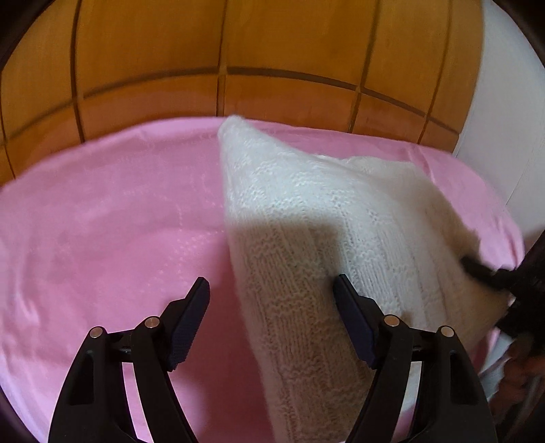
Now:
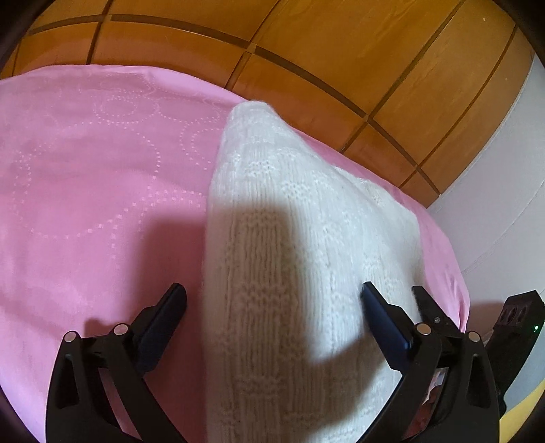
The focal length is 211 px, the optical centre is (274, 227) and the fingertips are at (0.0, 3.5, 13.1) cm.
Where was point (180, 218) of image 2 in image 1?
[213, 258]
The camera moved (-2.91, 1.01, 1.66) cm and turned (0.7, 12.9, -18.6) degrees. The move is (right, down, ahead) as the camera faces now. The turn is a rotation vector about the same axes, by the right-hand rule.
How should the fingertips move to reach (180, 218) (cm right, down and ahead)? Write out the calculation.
Same point in image 1: (213, 258)
Lens distortion: too large to triangulate
Depth by eye ~ 15.6 cm
Right of the camera ~ -7.5 cm
Down from the camera ~ -0.7 cm
Offset = (right, down, depth) - fingertips = (-7.5, -0.7, 15.6) - (0.0, 3.5, 13.1) = (-7.5, -4.2, 2.5) cm
If I closed now, would that point be between the fingertips? no
